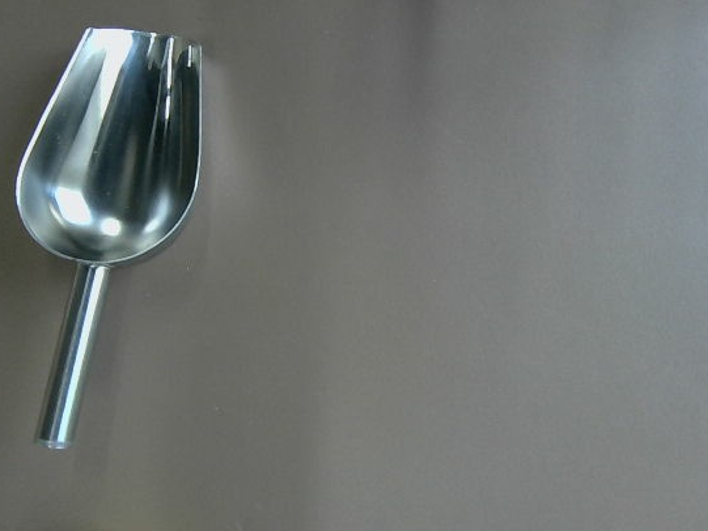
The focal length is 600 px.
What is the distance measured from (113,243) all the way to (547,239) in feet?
0.808

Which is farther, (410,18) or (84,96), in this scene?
(410,18)

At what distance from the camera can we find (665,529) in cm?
34.5

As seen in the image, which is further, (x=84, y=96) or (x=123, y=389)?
(x=123, y=389)

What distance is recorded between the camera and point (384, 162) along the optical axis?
35.4 centimetres

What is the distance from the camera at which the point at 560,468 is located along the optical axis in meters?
0.348

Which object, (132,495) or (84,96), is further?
(132,495)

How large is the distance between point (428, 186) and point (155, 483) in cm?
23.6

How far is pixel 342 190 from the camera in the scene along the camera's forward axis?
1.163 feet

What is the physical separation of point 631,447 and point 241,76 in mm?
311

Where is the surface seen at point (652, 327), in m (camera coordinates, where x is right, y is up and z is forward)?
(0.169, -0.035, 0.348)

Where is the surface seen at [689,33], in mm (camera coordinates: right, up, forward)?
(194, 135, 350)

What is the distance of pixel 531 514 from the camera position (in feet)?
1.141

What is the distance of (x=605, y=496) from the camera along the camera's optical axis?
0.347 meters

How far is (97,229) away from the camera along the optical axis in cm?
33.3

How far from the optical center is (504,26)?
353 millimetres

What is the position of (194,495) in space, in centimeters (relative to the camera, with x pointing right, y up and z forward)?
(-9.3, -13.3, 35.4)

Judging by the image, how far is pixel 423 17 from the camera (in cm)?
35.5

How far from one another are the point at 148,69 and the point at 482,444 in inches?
11.34

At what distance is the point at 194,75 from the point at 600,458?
320 mm

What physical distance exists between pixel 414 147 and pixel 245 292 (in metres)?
0.131
